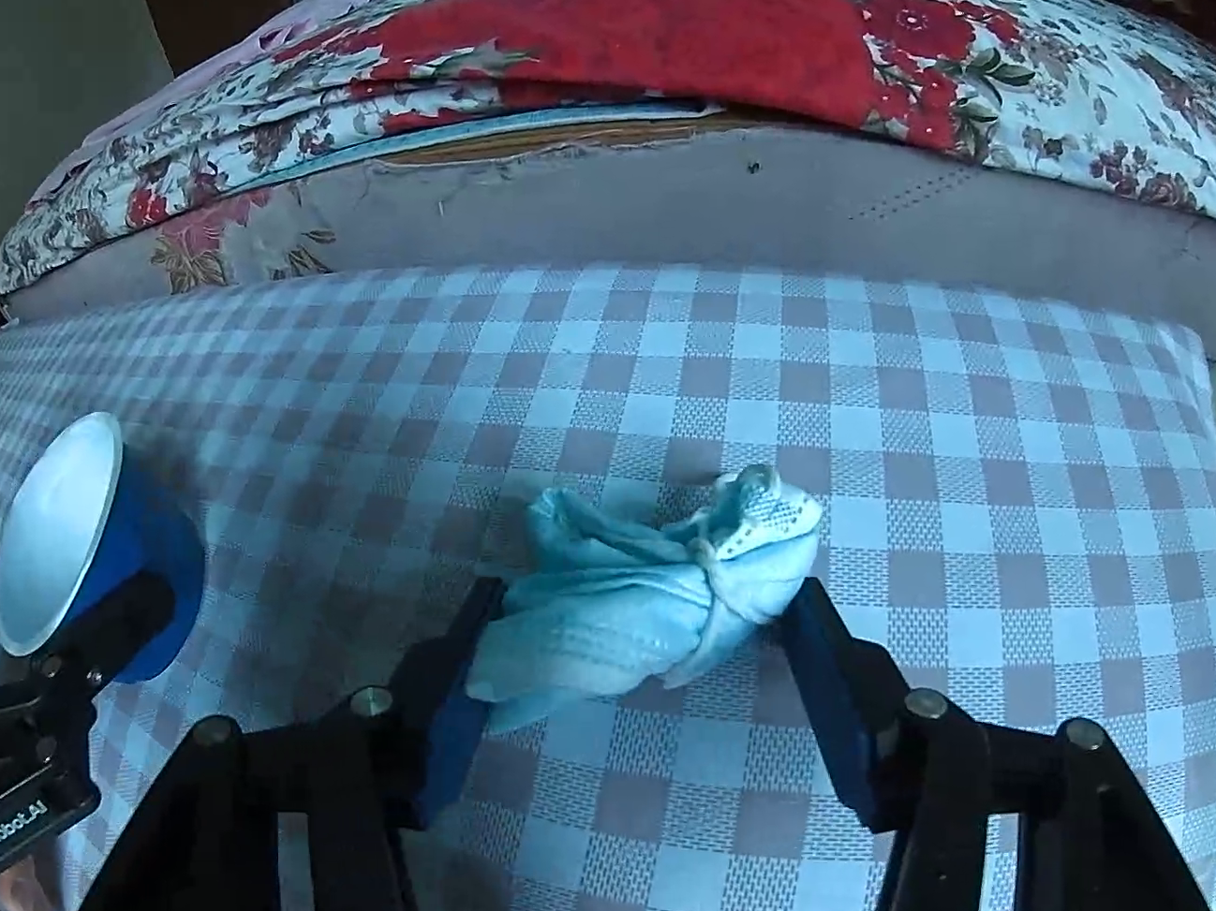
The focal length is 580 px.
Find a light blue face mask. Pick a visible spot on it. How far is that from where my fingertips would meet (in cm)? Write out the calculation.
Where the fingertips would meet: pixel (649, 600), depth ~ 12.9 cm
Light blue face mask: pixel (625, 602), depth ~ 9.8 cm
Forward = object depth - fingertip depth = 9.8 - 12.9 = -3.1 cm
Right of the fingertips ~ -0.4 cm
Down from the fingertips ~ -0.8 cm
Total distance = sqrt(forward**2 + right**2 + down**2) = sqrt((-3.1)**2 + (-0.4)**2 + (-0.8)**2) = 3.2 cm
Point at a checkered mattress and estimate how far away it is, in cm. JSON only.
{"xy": [1015, 471], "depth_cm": 13.3}
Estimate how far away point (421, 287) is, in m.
0.214
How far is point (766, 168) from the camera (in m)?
0.216
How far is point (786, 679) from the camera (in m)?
0.113
